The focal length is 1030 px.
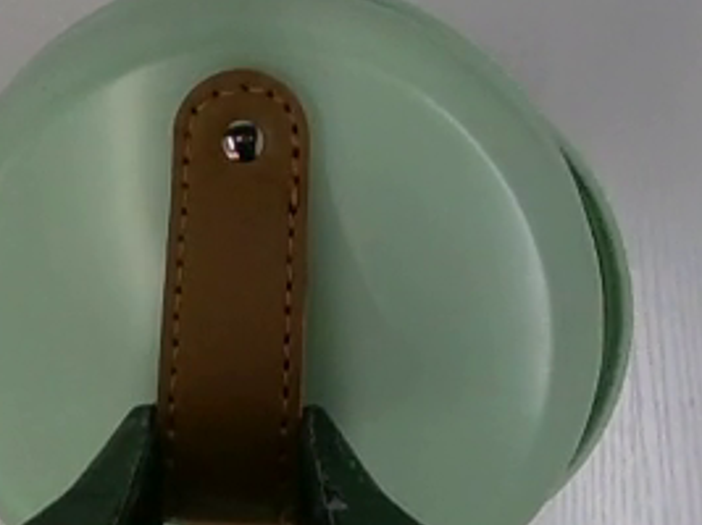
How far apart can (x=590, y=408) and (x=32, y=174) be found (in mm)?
92

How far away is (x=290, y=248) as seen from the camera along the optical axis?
0.470ft

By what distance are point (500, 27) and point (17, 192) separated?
24.2 cm

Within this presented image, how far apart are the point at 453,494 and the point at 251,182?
0.058m

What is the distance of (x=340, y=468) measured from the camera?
118 mm

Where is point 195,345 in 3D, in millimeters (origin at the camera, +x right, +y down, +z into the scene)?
(-21, 11, 140)

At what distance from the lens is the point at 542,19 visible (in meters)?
0.360

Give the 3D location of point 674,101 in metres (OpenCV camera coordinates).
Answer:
(0.109, -0.055, 0.361)

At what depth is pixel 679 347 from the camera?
0.366 meters

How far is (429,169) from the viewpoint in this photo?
15.0cm

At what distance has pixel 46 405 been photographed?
15.7 cm

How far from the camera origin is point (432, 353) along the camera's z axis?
15.5 cm

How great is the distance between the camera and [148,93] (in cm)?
14.8

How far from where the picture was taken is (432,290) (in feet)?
0.502

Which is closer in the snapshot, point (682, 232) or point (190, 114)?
point (190, 114)

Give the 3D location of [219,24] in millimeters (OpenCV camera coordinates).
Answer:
(-19, -34, 147)

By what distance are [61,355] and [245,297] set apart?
0.035m

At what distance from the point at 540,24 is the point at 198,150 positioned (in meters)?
0.242

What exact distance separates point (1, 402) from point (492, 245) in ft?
0.260

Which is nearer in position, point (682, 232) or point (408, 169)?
point (408, 169)
